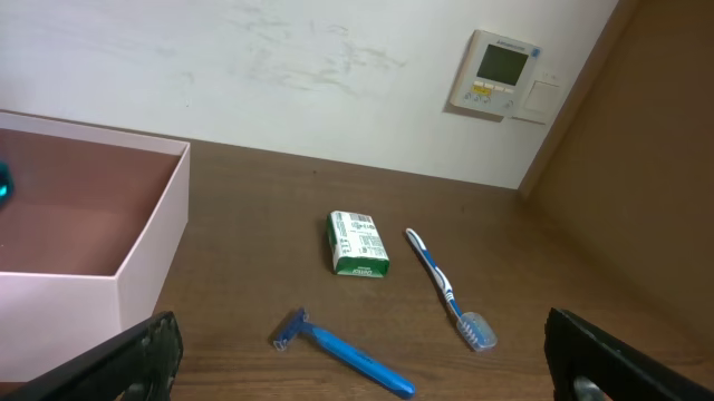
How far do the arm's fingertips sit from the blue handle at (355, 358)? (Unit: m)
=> 0.209 metres
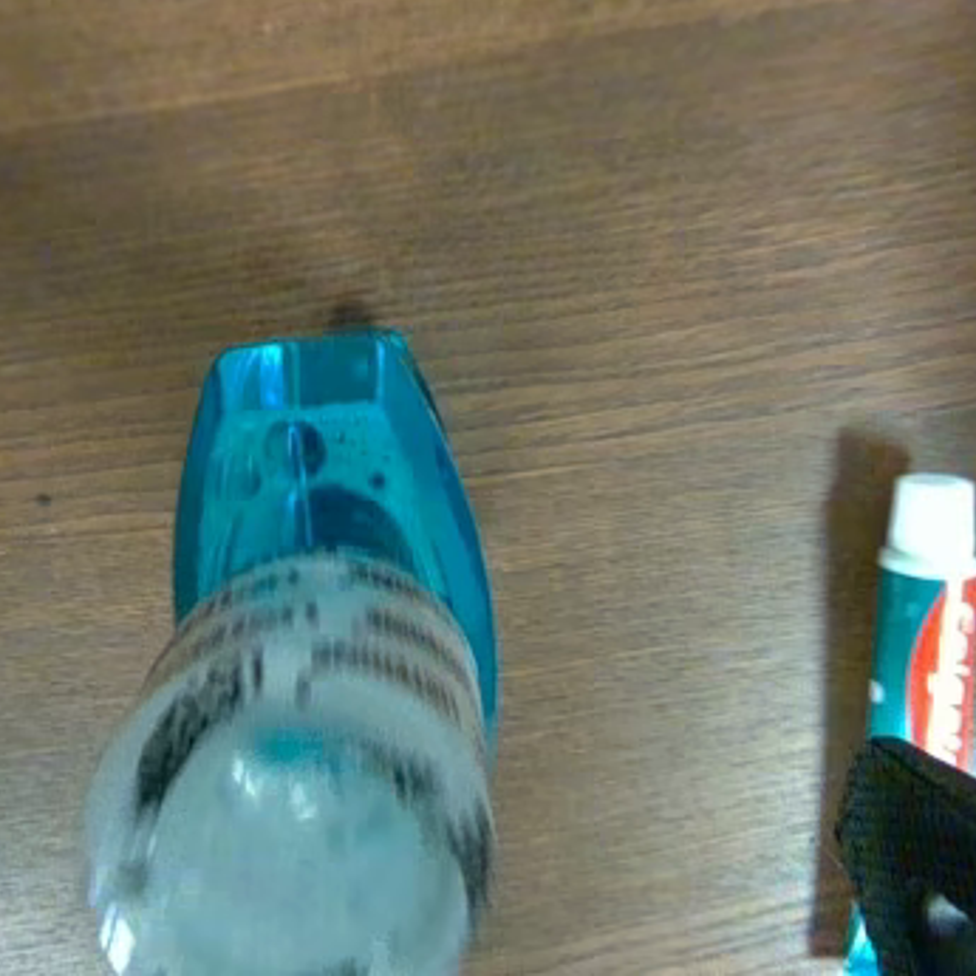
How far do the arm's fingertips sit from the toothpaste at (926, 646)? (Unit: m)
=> 0.185 metres
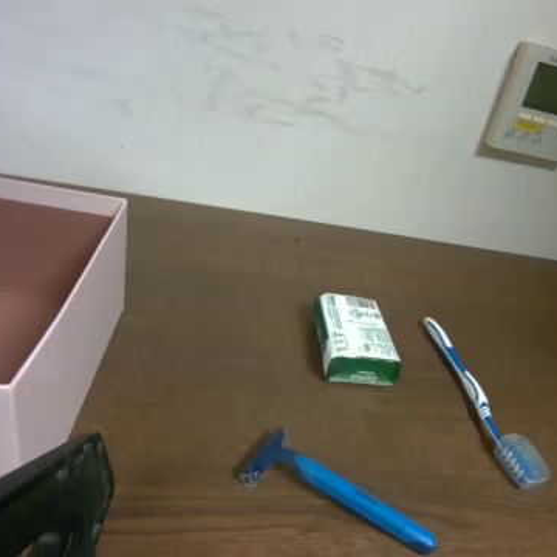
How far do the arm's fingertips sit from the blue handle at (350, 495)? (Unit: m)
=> 0.209 metres
